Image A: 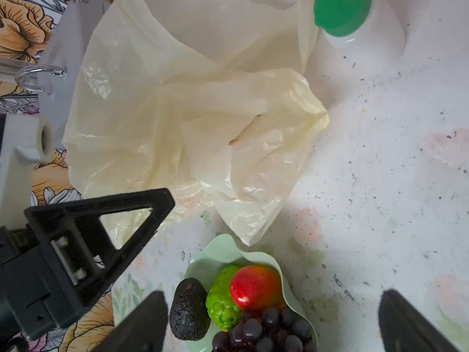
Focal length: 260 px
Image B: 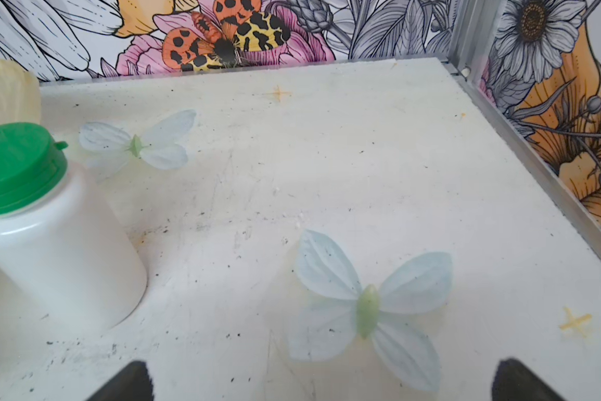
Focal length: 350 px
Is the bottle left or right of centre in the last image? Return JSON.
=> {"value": "left"}
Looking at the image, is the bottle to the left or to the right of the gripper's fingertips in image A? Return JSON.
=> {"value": "right"}
